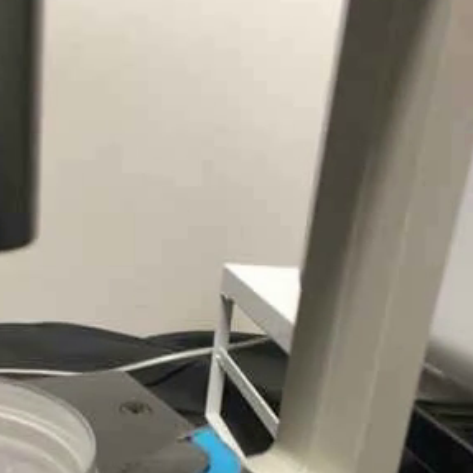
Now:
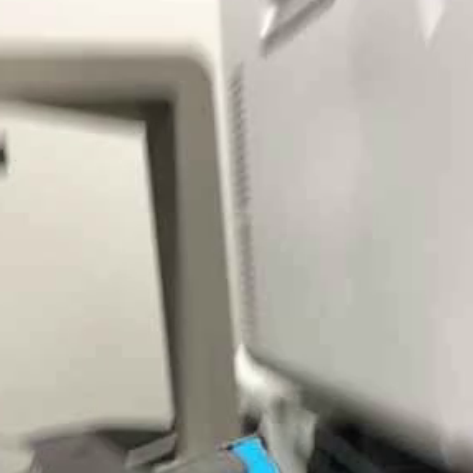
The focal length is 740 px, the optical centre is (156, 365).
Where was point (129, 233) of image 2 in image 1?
[128, 61]
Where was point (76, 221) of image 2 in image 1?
[64, 32]
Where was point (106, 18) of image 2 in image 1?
out of view
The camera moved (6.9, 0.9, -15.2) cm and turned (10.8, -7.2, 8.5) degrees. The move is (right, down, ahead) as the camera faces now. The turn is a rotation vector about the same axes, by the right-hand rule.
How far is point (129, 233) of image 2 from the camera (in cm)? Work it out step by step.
Match in image 1: (128, 61)
Lens distortion: small
Without the rotation = (128, 61) rotated by (-10.8, 7.2, -8.5) degrees = (188, 214)
Shift in x = 188 - 129 = 59 px
Pixels from centre = 188 - 156 = 32 px
Depth = (focal length * move right - pixels from centre * move ahead) / shift = (740 * 6.9 - 32 * (-15.2)) / 59 = (5106 - (-486.4)) / 59 = 5592.4 / 59 = 94.8 cm
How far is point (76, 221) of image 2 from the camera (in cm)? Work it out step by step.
Match in image 1: (64, 32)
Lens distortion: small
Without the rotation = (64, 32) rotated by (-10.8, 7.2, -8.5) degrees = (125, 200)
Shift in x = 125 - 76 = 49 px
Pixels from centre = 125 - 156 = -31 px
Depth = (focal length * move right - pixels from centre * move ahead) / shift = (740 * 6.9 - (-31) * (-15.2)) / 49 = (5106 - 471.2) / 49 = 4634.8 / 49 = 94.6 cm
